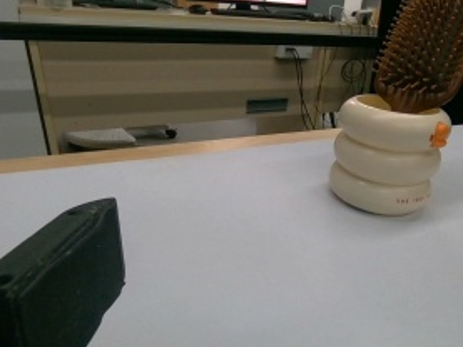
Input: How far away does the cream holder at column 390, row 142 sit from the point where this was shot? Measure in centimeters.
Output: 31.3 centimeters
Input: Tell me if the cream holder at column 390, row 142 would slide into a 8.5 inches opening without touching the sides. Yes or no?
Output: Yes
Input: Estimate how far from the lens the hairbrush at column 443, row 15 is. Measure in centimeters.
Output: 33.1 centimeters
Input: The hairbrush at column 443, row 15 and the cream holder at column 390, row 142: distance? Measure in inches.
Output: 5.3 inches
